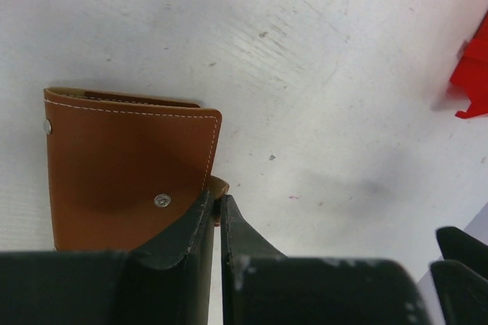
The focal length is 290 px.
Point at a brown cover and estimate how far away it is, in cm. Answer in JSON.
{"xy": [132, 145], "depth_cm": 13.8}
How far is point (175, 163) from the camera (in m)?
0.150
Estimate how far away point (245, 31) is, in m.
0.157
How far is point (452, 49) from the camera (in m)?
0.252
